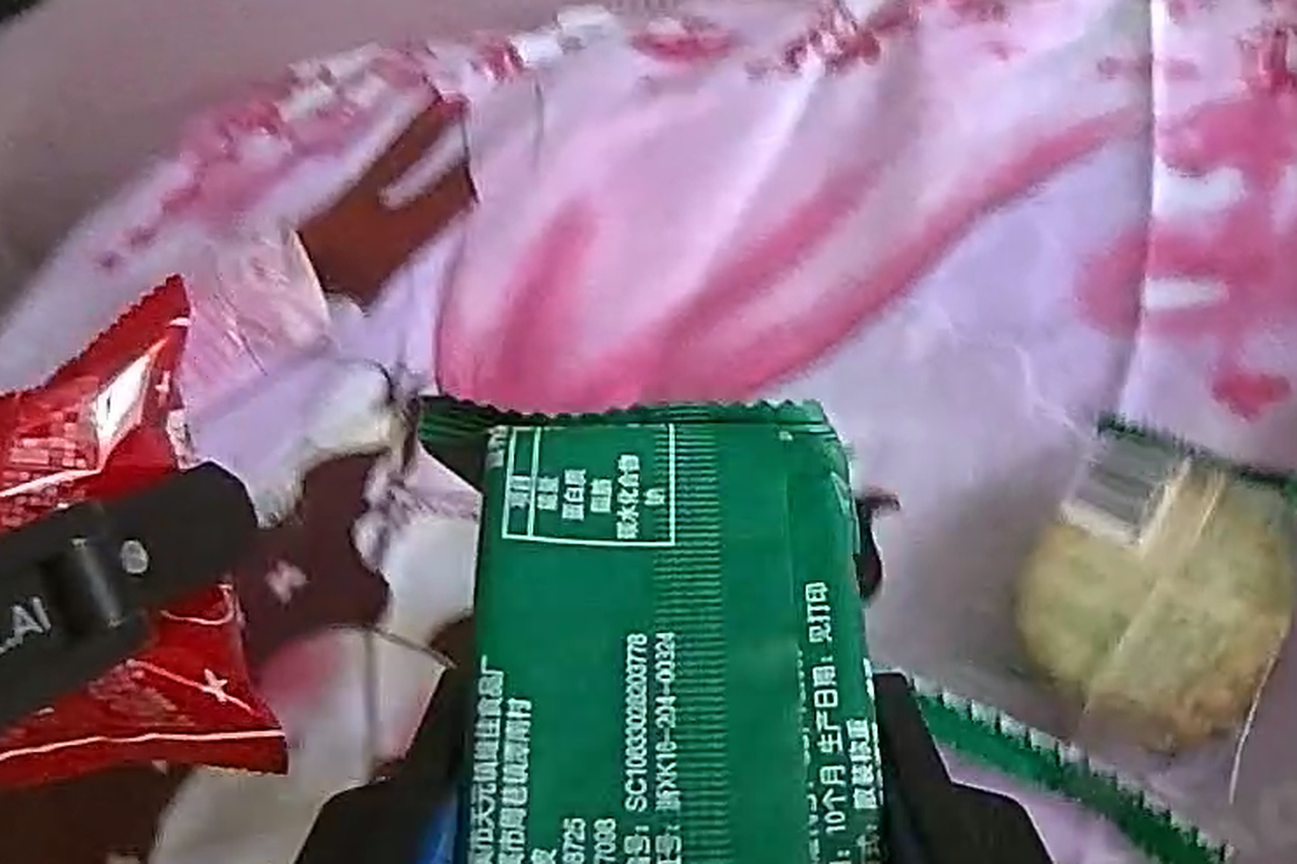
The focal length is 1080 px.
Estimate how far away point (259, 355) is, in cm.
29.3
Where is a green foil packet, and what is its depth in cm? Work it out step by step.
Location: (675, 780)
Opposite edges: (470, 752), (873, 725)
Apparent size = √((873 - 470)² + (752 - 725)²) = 404 px
Actual size ≈ 3.8 cm
Distance = focal length · actual size / apparent size = 1080 · 3.8 / 404 = 10.2 cm
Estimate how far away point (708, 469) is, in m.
0.115
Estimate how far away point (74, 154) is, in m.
0.698
